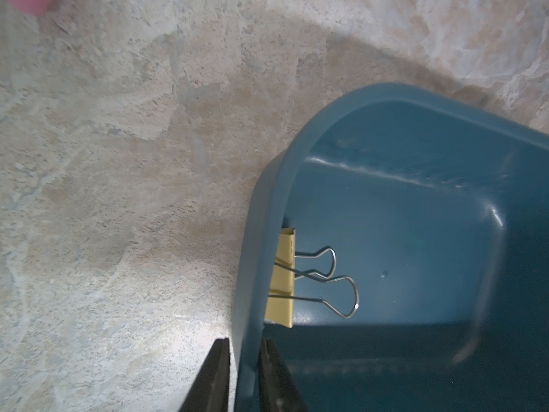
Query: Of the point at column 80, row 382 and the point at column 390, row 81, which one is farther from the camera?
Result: the point at column 390, row 81
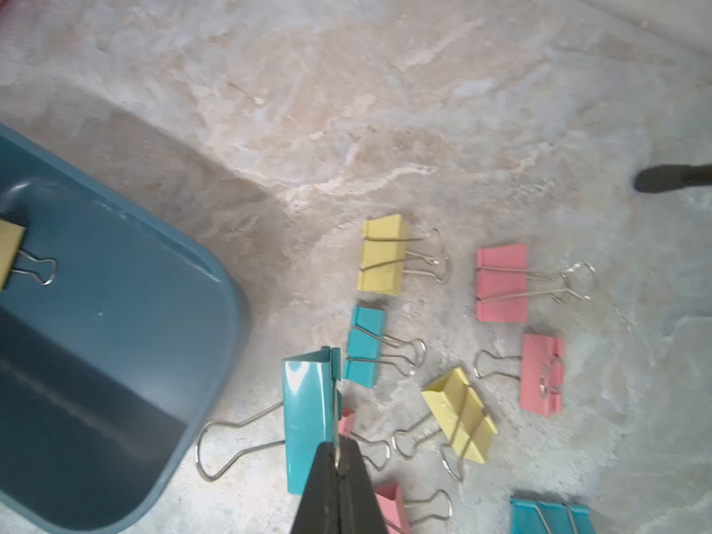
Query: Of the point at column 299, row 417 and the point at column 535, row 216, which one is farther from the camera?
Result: the point at column 535, row 216
